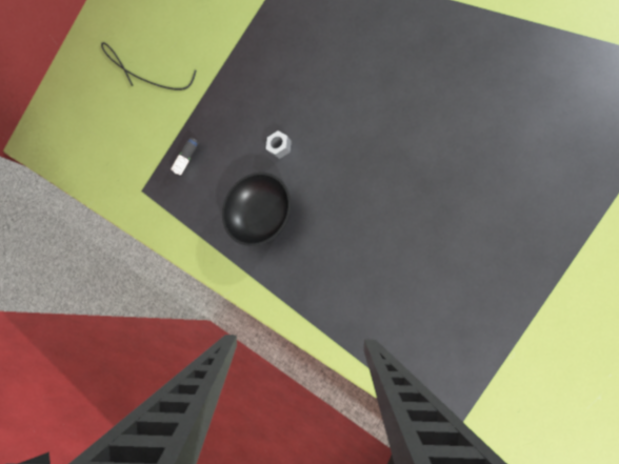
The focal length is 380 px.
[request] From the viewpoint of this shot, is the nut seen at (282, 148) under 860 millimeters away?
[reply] Yes.
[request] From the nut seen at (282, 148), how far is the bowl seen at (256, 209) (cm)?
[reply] 7.8 centimeters.
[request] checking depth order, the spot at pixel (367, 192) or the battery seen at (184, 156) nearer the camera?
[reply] The spot at pixel (367, 192).
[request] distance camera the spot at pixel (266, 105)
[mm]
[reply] 490 millimeters.
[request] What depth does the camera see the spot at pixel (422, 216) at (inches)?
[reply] 15.3 inches.
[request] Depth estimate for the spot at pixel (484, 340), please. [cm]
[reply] 34.4 centimeters.
